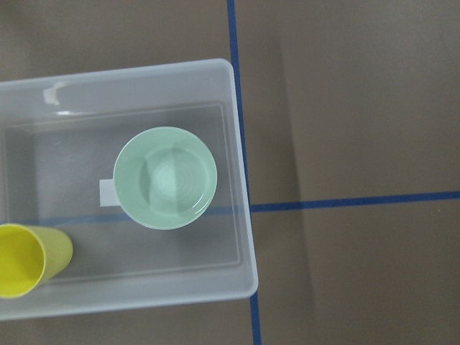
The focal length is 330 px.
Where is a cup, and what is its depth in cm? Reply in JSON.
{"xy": [165, 170], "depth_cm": 43.1}
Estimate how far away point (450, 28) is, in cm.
44.7
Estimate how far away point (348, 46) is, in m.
0.446
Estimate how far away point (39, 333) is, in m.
0.416
